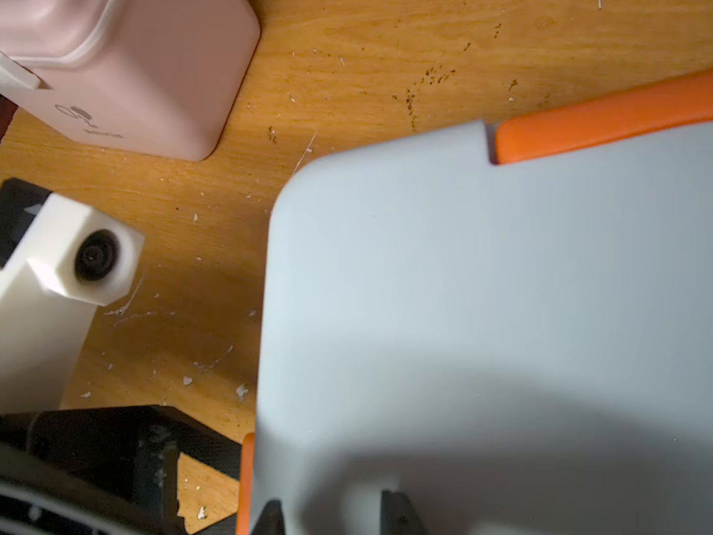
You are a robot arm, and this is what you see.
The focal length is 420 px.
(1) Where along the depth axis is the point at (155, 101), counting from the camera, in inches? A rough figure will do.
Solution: approx. 12 inches
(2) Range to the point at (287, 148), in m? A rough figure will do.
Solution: approx. 0.33 metres
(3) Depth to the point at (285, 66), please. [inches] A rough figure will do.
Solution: approx. 14 inches
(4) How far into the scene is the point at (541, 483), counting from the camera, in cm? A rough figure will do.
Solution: approx. 9 centimetres
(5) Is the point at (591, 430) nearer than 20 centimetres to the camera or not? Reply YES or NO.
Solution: YES
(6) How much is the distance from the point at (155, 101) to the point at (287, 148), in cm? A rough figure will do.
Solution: approx. 10 centimetres
